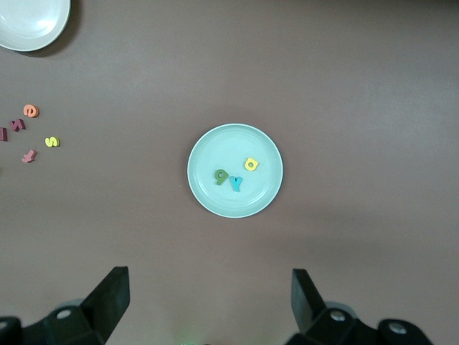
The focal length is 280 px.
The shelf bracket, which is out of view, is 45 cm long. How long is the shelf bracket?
45 cm

Is the green plate at pixel (212, 198) still farther away than 20 centimeters along the line the tool tip is pointing?
Yes

Check: the green plate at pixel (212, 198) lies to the left of the end effector?
Yes

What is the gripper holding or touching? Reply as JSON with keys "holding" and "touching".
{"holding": null, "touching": null}

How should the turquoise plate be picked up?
Grip it by the rim and keep it level so nothing on it slides off.

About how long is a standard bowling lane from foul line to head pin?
About 18 metres (60 feet)

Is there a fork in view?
No, there isn't.

